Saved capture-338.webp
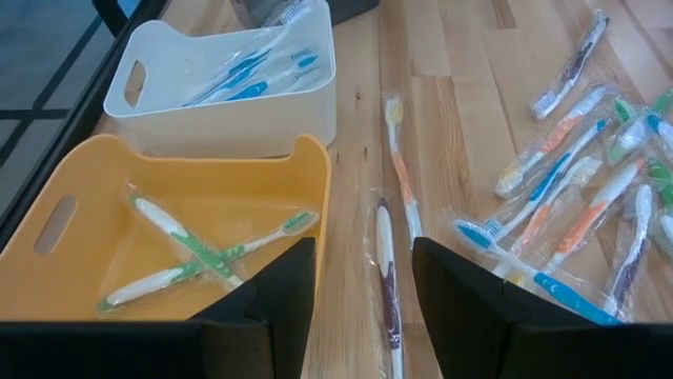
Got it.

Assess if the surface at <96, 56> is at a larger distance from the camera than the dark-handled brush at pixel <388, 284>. yes
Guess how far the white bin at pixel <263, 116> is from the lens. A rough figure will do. approximately 27cm
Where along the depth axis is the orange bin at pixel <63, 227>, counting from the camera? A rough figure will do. approximately 25cm
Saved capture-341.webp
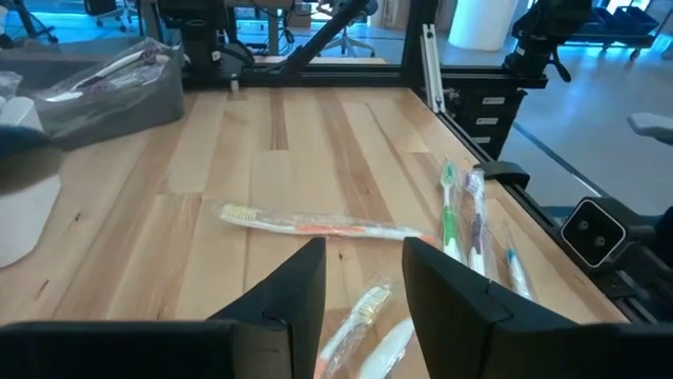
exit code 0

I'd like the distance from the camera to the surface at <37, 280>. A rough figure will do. approximately 24cm
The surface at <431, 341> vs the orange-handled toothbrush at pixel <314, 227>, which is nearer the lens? the surface at <431, 341>
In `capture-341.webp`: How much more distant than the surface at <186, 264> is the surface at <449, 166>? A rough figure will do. approximately 13cm
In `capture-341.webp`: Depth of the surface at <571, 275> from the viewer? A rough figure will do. approximately 28cm
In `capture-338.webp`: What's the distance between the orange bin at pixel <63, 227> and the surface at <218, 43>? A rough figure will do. approximately 23cm
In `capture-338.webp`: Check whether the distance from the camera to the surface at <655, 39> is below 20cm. no
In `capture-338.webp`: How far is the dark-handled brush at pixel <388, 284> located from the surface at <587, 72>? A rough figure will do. approximately 32cm
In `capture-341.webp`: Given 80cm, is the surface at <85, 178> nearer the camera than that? yes
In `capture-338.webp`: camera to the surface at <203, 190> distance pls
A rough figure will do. approximately 29cm
